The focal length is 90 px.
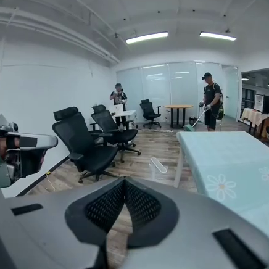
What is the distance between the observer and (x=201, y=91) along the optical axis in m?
2.967

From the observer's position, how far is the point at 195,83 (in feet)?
9.584

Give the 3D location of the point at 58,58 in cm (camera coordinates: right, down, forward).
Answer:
(-167.1, -171.7, 131.9)

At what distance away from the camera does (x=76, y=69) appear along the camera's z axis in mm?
1861

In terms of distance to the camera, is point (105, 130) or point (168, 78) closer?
point (105, 130)

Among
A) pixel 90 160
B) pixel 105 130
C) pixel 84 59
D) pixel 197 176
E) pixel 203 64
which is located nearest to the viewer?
pixel 197 176

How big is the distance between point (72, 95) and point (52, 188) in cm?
202.5

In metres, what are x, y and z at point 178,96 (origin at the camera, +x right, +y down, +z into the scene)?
(1.679, -1.431, 3.278)

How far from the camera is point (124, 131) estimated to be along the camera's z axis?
183.7 cm

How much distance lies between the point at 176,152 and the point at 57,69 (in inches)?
120.65

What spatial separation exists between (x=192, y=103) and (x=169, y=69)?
152.8cm

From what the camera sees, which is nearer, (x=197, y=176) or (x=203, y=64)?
(x=197, y=176)

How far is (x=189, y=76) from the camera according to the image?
289.9cm

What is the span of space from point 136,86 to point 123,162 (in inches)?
121.90

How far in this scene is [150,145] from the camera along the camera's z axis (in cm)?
213.1

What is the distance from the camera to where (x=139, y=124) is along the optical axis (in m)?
3.713

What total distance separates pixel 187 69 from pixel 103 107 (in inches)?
131.48

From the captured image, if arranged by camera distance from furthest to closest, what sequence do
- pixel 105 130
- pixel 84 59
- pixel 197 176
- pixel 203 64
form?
pixel 203 64, pixel 84 59, pixel 105 130, pixel 197 176

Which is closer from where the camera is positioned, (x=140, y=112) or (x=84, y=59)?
(x=84, y=59)

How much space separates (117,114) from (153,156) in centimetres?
122.1

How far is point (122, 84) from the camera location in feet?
11.904

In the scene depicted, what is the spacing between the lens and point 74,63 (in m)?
1.773

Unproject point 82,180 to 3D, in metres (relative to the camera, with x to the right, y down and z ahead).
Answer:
(-0.812, 0.738, 1.287)
